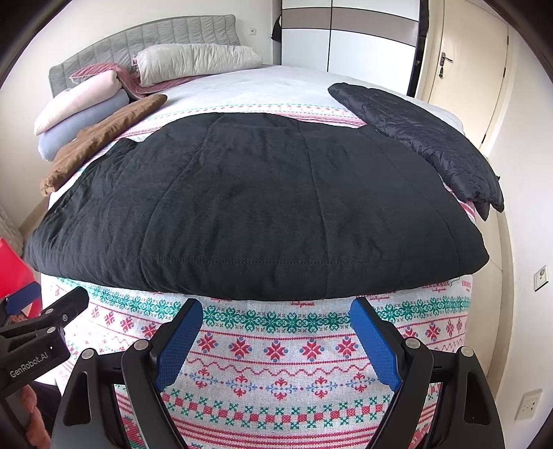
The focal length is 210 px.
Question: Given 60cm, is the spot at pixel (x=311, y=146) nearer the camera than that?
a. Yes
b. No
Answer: a

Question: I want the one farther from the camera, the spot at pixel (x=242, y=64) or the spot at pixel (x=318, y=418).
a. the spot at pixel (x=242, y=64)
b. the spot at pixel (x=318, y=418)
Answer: a

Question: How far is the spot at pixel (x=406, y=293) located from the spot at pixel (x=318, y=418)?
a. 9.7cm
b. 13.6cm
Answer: b

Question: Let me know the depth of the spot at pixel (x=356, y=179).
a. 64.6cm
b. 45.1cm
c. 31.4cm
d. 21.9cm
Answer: d

